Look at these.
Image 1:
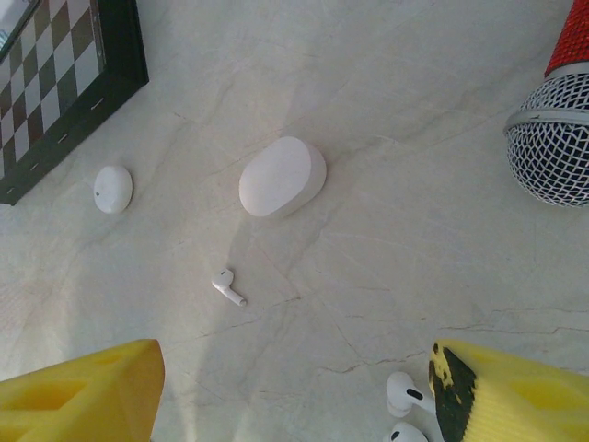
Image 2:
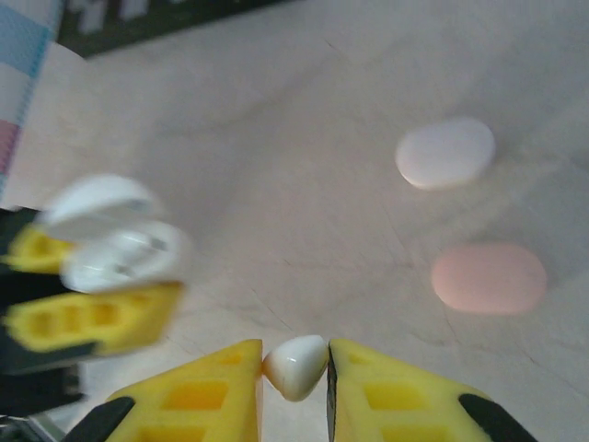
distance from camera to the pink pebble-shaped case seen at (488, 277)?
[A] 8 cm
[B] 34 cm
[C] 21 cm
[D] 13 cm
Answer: [C]
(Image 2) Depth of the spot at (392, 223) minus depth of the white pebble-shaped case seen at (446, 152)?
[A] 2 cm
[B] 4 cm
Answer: [B]
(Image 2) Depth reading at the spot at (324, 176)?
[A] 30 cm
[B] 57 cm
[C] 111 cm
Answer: [A]
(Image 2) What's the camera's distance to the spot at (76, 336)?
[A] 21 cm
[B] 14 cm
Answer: [B]
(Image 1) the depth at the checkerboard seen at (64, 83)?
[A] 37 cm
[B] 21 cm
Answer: [A]
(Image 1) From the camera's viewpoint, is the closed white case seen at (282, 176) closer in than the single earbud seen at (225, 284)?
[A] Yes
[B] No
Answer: [A]
